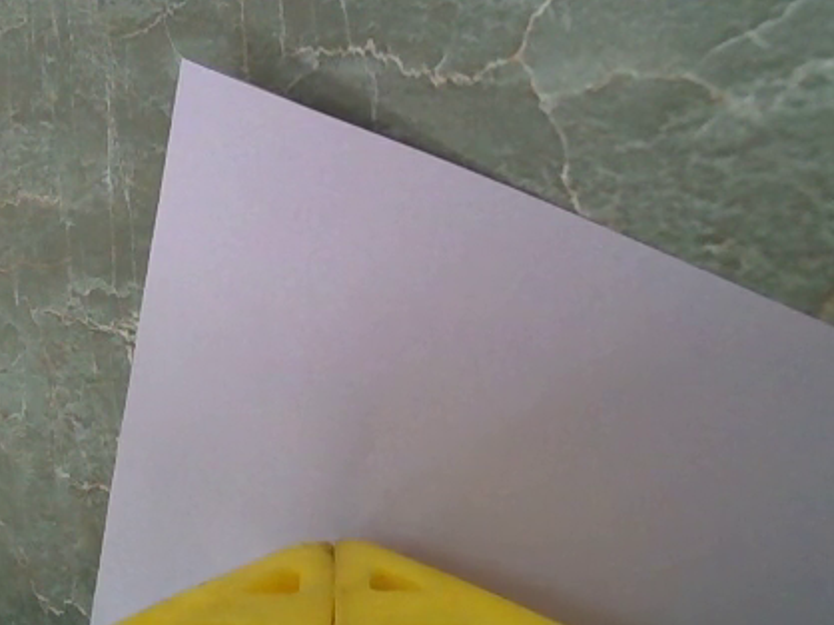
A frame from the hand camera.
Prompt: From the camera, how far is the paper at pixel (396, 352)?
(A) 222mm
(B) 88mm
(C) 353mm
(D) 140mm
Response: B

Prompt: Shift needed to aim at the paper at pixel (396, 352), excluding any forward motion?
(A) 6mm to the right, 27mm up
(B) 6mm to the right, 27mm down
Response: A

